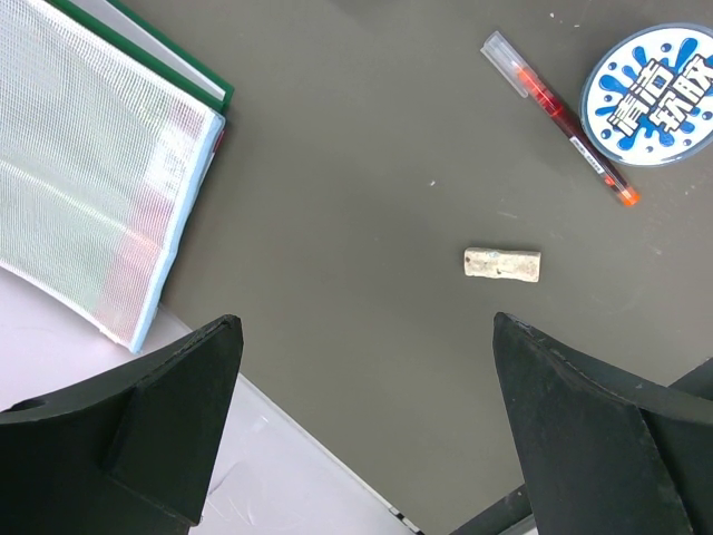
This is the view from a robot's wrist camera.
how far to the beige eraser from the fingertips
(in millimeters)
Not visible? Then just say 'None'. ~202 millimeters
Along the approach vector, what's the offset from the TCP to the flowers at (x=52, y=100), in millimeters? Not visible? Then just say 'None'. None
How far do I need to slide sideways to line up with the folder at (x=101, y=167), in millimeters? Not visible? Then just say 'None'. Left: 253 millimeters
